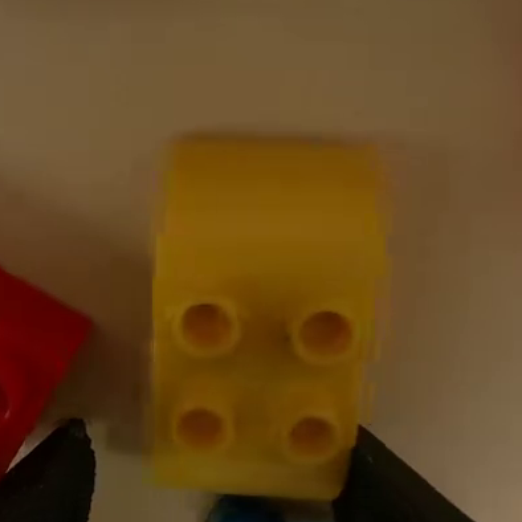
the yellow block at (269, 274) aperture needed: 3.2 cm
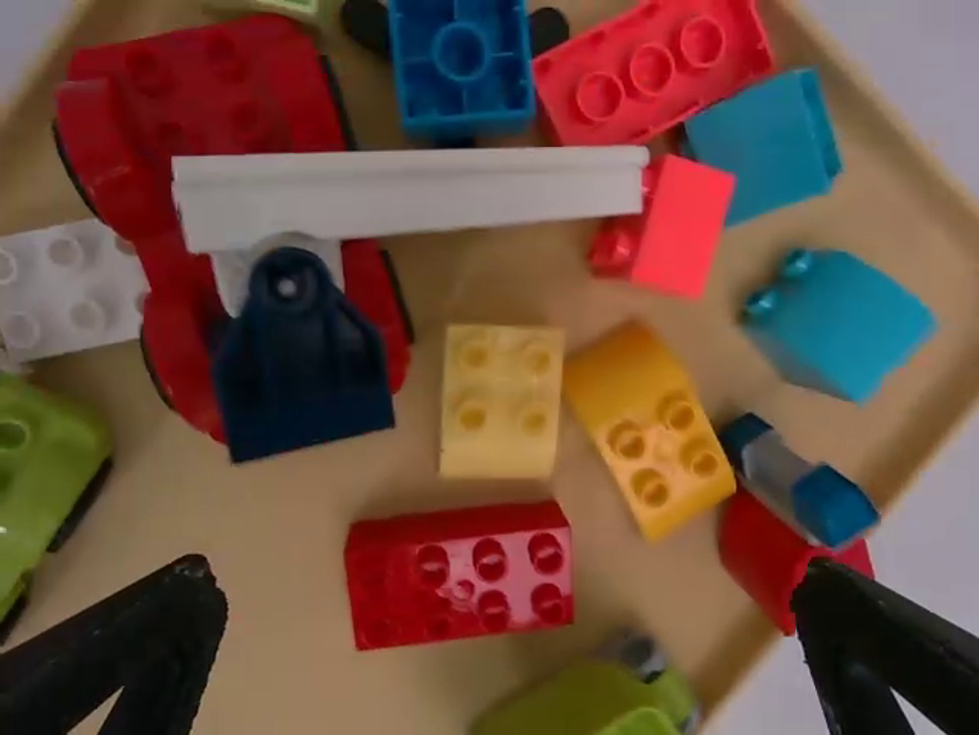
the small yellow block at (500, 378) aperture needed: 3.2 cm
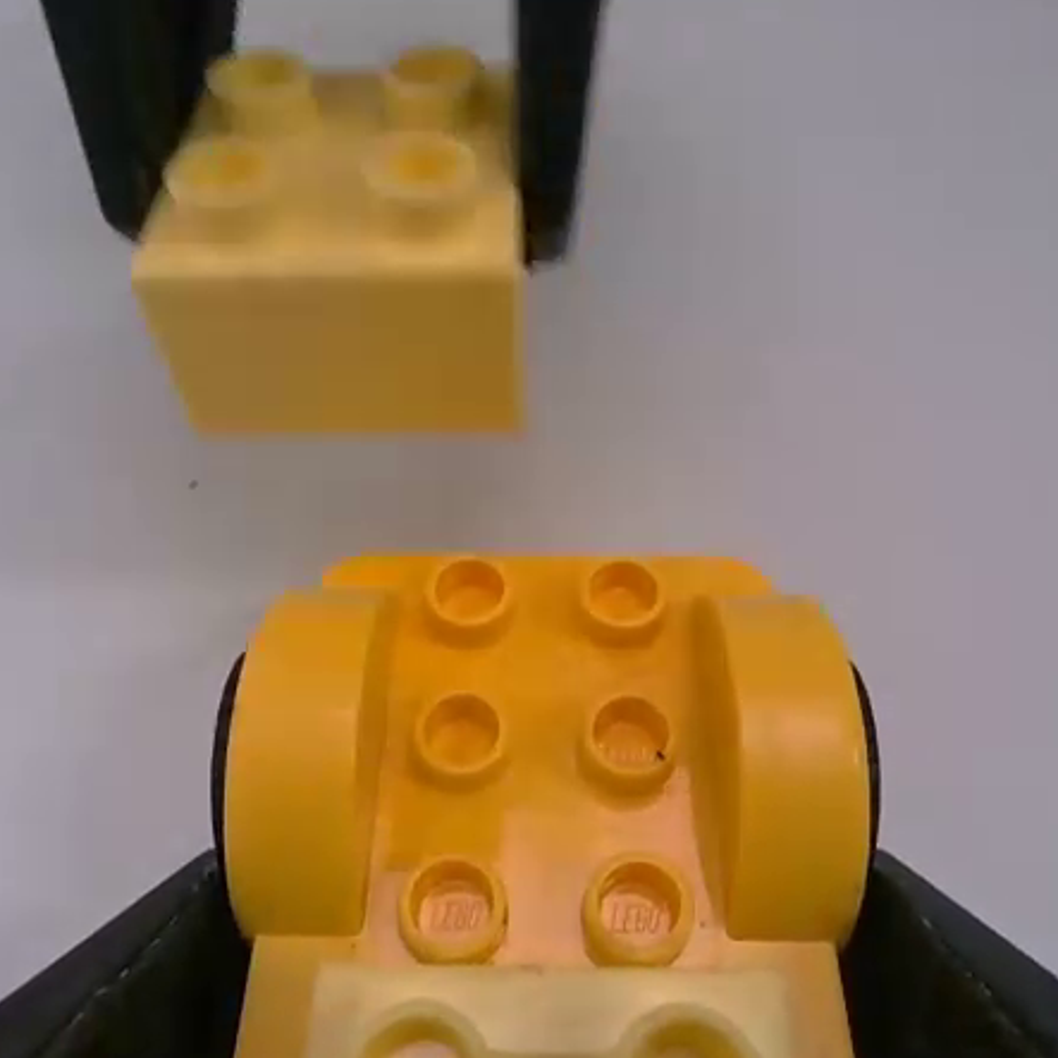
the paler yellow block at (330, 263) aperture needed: 3.1 cm
